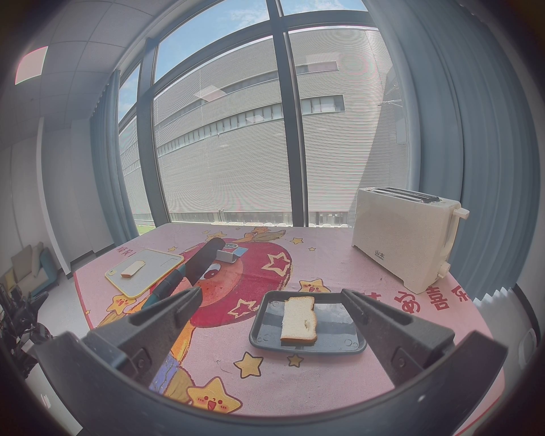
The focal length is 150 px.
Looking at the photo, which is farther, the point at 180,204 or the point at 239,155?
the point at 180,204

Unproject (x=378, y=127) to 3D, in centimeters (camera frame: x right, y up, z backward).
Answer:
(54.9, 46.5, -57.9)

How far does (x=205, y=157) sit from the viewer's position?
3.346 feet

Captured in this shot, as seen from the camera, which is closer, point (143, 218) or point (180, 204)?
point (180, 204)

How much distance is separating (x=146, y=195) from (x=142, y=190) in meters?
0.43

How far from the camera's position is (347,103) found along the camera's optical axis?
59.0 cm

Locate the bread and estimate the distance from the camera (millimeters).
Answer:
(298, 318), 194 millimeters

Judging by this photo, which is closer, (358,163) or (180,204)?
(358,163)

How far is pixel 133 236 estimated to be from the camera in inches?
58.34

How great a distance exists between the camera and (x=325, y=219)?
84.5cm

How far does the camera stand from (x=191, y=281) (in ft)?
0.94

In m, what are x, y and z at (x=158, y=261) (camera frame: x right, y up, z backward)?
(-0.358, -0.137, -0.394)

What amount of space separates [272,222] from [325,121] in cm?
69.5

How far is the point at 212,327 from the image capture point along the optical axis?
0.20 meters

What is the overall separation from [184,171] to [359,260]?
1363 millimetres

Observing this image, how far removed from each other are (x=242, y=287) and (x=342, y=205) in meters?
0.71

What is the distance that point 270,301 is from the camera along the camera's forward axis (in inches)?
9.48

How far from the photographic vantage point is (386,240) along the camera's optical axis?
0.848 feet
